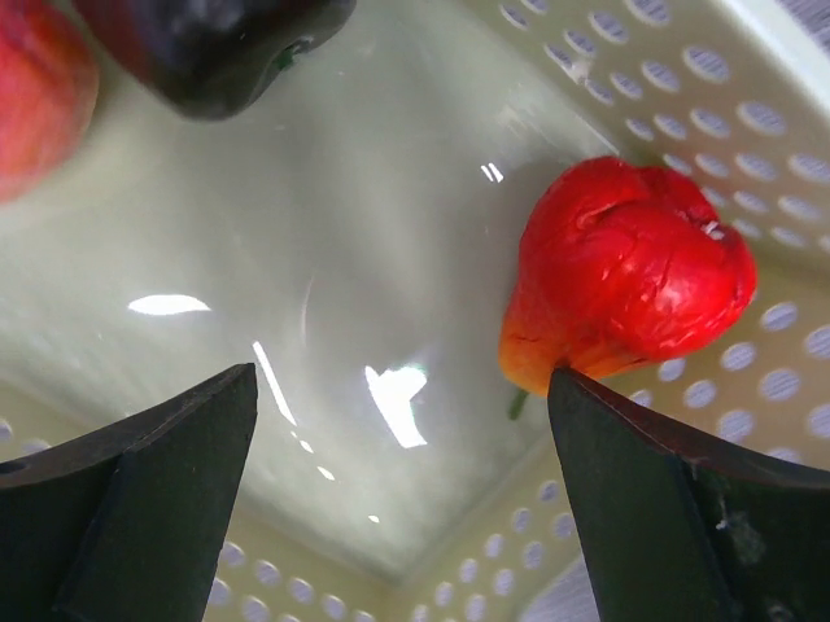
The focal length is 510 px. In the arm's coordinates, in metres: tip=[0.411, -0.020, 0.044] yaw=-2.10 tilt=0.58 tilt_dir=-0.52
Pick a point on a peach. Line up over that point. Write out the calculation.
Peach: pixel (47, 64)
Where the gripper would land: (402, 344)
Offset right in the image ~ -0.088 m
Offset up in the image ~ 0.084 m
Image right, in the arm's axes = (cos(yaw), sin(yaw)) = (cos(-2.10), sin(-2.10)) = (-0.505, -0.863)
Image up, in the arm's axes = (-sin(yaw), cos(yaw)) = (0.863, -0.505)
Move = offset right * image right + offset up * image up = -0.088 * (-0.505, -0.863) + 0.084 * (0.863, -0.505) = (0.117, 0.034) m
Goal = tip + move = (0.411, -0.020) + (0.117, 0.034) = (0.528, 0.014) m
Length of the move = sqrt(0.117**2 + 0.034**2) = 0.122 m
Lined up to begin with (within 0.02 m)? 0.122 >= 0.02, so no
